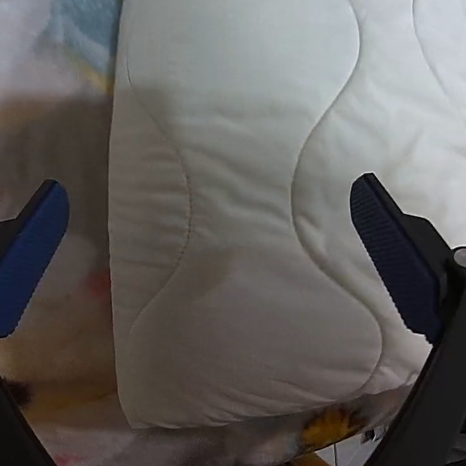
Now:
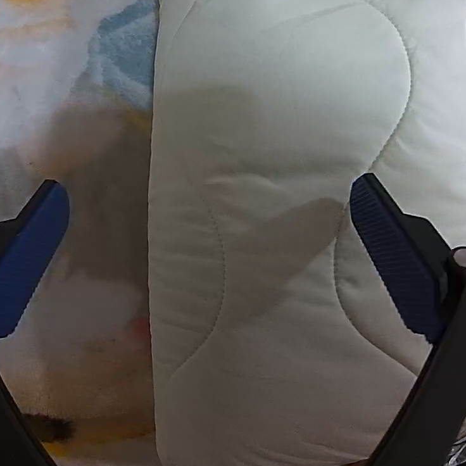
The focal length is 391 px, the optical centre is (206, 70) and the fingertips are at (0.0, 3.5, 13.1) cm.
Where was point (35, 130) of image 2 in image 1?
out of view
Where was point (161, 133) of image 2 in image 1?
[125, 87]
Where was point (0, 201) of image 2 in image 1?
out of view
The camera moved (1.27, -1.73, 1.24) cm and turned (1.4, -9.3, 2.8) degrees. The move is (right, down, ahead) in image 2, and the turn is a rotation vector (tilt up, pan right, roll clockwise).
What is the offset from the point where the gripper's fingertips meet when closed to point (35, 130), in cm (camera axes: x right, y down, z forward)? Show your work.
Match in image 1: out of view, so can't triangulate
Estimated depth ≈ 22.6 cm
Right of the camera ≈ -10.7 cm
Down from the camera ≈ 3.8 cm
From the fingertips = (right, down, depth) − fingertips = (-10.7, 3.8, 22.6) − (0.0, 3.5, 13.1) = (-10.7, 0.3, 9.5) cm
Between the fingers? no
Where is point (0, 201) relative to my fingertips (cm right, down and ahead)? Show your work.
Match in image 1: out of view, so can't triangulate
Estimated depth ≈ 20.5 cm
Right of the camera ≈ -12.6 cm
Down from the camera ≈ 8.0 cm
From the fingertips = (right, down, depth) − fingertips = (-12.6, 8.0, 20.5) − (0.0, 3.5, 13.1) = (-12.6, 4.5, 7.4) cm
Between the fingers? no
